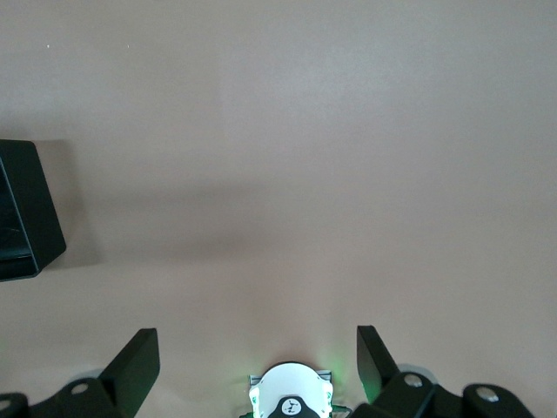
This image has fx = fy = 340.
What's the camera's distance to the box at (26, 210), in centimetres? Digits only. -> 55
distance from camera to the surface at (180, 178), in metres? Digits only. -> 0.64
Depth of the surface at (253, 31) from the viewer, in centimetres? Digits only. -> 58
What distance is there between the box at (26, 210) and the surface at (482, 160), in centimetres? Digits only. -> 82
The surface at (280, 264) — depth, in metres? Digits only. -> 0.69
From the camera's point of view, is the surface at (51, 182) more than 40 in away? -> No.
